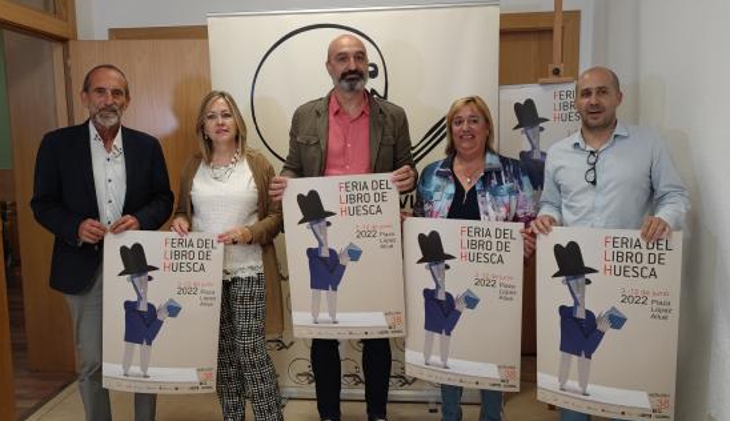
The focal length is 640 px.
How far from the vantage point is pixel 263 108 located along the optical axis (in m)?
3.16

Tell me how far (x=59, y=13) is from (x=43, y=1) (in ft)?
0.39

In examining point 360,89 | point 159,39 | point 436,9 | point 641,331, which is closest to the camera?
point 641,331

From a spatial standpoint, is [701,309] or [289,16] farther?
[289,16]

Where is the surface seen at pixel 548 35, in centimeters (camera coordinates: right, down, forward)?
(107, -103, 380)

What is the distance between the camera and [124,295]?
2.42m

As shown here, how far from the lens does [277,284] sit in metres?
2.70

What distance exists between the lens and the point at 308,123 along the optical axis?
266 cm

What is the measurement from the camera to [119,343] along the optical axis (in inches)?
96.0

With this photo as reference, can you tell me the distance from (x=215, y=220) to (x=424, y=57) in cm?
132

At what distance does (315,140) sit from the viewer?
2.63 metres

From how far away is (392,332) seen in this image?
252 centimetres

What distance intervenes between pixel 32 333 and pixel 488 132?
2.94m

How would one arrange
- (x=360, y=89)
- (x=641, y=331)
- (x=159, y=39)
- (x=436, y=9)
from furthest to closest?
(x=159, y=39), (x=436, y=9), (x=360, y=89), (x=641, y=331)

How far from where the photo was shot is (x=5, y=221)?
6403mm

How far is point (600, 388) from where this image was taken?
2.24m

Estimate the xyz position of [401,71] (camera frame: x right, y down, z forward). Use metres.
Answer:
(0.18, -0.68, 3.12)

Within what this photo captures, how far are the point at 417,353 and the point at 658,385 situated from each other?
85 cm

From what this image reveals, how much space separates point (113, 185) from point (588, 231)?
70.3 inches

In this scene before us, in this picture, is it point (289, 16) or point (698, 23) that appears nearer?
point (698, 23)

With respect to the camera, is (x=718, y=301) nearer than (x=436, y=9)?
Yes

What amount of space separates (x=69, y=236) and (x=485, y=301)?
5.25 feet

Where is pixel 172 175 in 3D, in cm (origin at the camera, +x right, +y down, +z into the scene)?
(-108, -20, 352)
